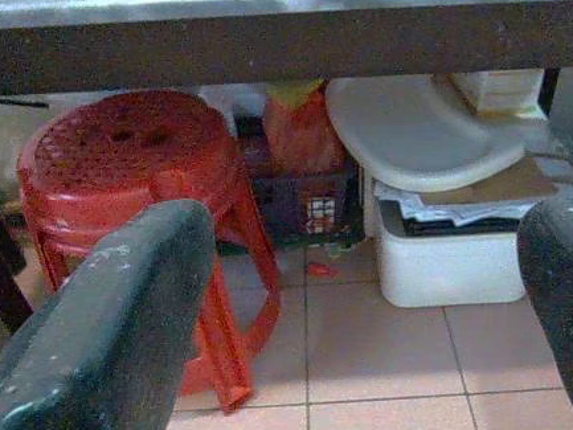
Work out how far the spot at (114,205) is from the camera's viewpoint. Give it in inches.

27.3 inches

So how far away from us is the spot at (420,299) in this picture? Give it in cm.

104.0 centimetres

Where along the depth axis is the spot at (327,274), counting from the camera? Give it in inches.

44.8 inches

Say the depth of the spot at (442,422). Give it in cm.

88.8 centimetres

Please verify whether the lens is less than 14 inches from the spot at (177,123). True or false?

false

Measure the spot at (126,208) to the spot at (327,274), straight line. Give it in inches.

21.4 inches

